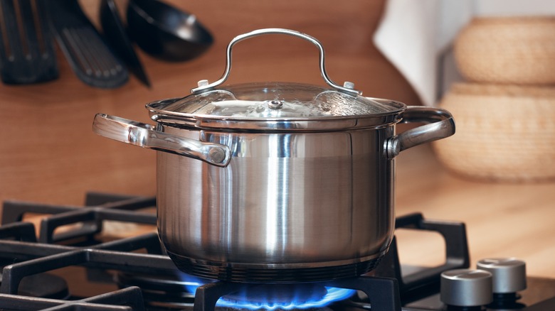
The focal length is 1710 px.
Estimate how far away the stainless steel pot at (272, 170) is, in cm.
135.8
